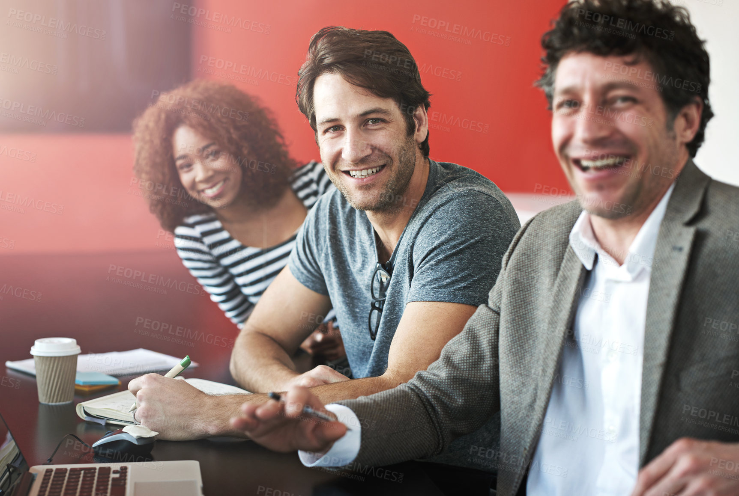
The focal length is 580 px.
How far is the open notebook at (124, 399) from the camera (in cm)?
126.7
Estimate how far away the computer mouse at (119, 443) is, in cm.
105.9
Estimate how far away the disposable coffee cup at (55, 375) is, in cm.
135.4
